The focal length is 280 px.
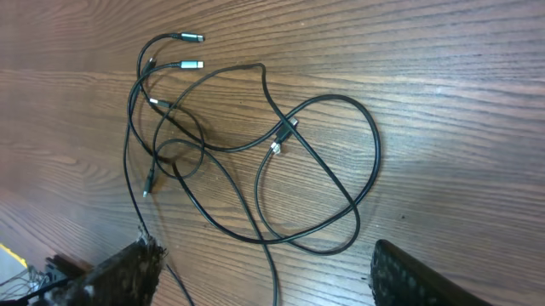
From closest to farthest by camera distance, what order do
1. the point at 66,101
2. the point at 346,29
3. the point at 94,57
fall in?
the point at 346,29 → the point at 94,57 → the point at 66,101

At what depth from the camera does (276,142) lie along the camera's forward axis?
306mm

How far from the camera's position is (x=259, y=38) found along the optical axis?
0.32 metres

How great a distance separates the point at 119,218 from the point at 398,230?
42.0cm

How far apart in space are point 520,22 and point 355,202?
0.19 m

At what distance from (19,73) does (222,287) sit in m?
0.66

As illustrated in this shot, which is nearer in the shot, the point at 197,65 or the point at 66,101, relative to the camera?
the point at 197,65

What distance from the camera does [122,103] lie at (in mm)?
440

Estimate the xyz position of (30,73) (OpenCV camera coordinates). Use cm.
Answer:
(-51.1, -16.7, 58.4)

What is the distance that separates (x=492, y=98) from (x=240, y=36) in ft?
0.84

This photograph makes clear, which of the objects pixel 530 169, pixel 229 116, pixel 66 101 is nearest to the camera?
pixel 530 169

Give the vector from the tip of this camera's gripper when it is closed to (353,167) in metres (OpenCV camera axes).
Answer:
(0.083, -0.020, 0.177)

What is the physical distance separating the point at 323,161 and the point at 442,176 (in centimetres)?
10.7

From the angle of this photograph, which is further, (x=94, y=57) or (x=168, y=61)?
(x=94, y=57)

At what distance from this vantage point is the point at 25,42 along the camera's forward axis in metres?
0.59

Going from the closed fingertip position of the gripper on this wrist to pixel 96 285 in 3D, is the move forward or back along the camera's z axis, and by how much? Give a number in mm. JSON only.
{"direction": "back", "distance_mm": 32}

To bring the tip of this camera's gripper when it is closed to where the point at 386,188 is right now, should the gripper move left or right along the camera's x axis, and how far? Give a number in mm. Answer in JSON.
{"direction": "right", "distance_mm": 109}

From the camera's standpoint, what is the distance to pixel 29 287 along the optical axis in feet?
1.93

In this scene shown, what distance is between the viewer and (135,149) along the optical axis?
42.8cm

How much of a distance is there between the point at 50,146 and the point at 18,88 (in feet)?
0.61

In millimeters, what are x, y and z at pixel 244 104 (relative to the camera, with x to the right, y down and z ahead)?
(-30, -57, 329)

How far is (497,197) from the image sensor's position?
21.9 centimetres

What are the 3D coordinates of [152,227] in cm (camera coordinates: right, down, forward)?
(-17.8, 11.4, 41.5)

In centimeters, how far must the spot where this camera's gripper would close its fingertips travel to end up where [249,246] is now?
25.2

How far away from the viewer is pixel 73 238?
52.4cm

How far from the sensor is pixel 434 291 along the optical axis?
62mm

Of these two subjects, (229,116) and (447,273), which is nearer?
(447,273)
